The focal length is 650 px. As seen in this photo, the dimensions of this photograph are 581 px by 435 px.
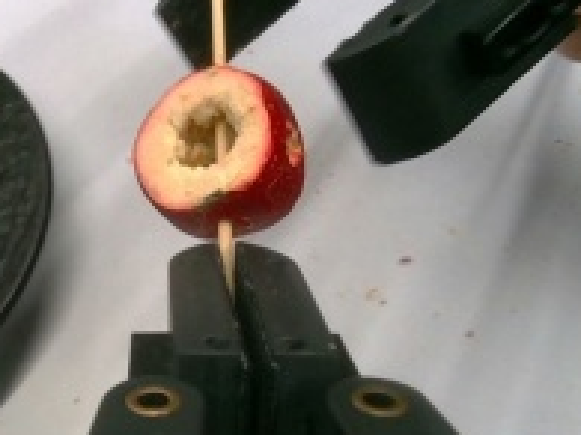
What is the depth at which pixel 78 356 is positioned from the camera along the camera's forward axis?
18.2 cm

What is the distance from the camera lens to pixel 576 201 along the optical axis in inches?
10.51

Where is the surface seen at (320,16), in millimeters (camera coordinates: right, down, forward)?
(12, -96, 326)

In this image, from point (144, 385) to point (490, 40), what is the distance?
9.4 centimetres

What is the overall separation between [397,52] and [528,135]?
18.2cm

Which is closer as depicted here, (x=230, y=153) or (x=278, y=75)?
(x=230, y=153)

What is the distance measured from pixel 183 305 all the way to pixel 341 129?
0.645 feet

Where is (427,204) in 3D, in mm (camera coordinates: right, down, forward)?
(48, -4, 252)

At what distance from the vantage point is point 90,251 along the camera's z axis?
20.8 centimetres

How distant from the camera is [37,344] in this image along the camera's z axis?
0.182m

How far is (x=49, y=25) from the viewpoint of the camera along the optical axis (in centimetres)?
28.9

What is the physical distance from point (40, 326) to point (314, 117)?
143 mm

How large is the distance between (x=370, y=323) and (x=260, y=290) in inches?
5.10

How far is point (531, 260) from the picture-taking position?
242 millimetres

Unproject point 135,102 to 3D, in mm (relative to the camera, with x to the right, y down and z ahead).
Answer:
(-64, -47, 262)

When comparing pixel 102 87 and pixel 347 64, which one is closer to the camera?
pixel 347 64

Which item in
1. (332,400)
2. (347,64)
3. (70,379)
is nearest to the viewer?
(332,400)

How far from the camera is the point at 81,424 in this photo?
16.9 centimetres

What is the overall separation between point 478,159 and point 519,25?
0.144 meters

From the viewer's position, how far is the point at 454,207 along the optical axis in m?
0.253

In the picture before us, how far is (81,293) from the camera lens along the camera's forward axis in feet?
0.646

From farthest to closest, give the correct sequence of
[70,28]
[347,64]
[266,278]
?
[70,28], [347,64], [266,278]

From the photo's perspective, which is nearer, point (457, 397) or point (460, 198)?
point (457, 397)
